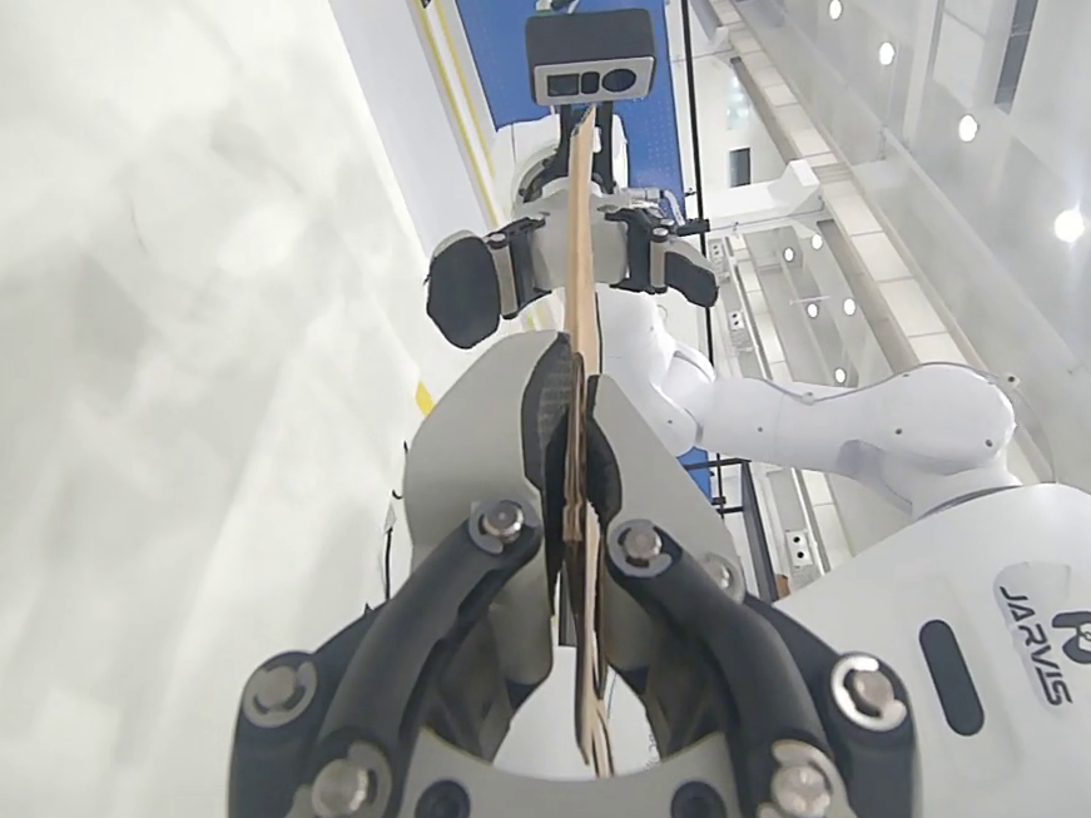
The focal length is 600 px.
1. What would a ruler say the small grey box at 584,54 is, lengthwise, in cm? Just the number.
6.2
